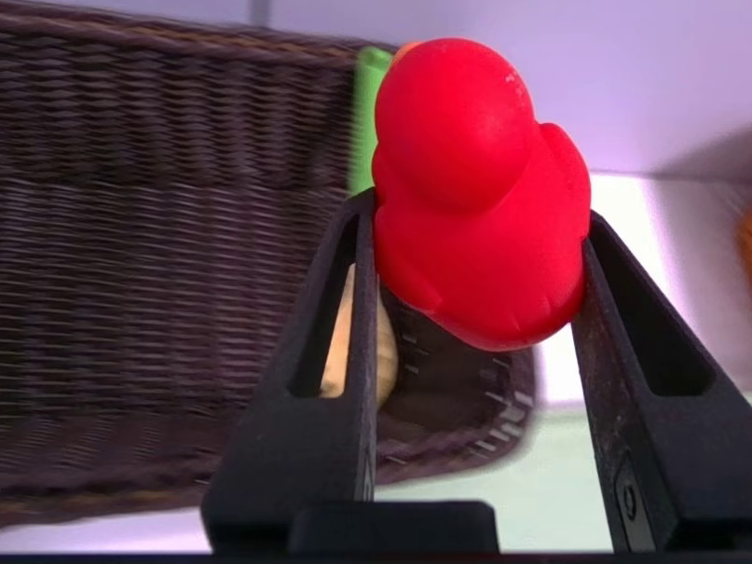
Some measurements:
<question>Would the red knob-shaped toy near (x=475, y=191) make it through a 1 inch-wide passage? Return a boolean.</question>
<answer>false</answer>
